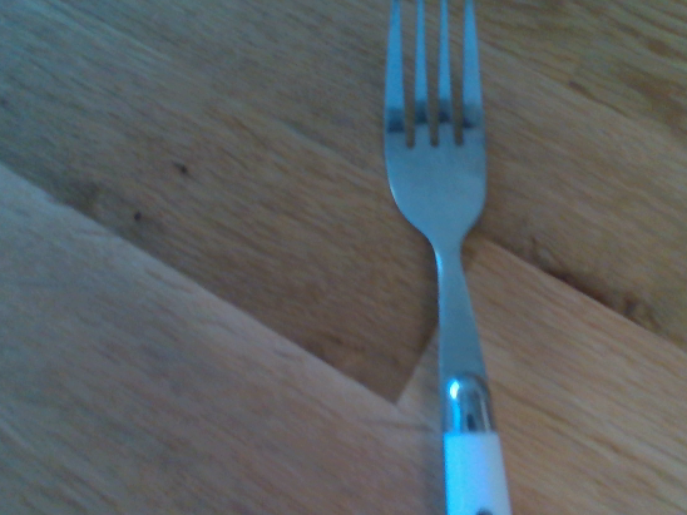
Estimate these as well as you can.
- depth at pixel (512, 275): 215 mm
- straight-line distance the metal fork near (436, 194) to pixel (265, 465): 88 mm
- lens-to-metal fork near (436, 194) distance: 217 mm
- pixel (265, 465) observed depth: 203 mm
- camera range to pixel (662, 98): 227 mm
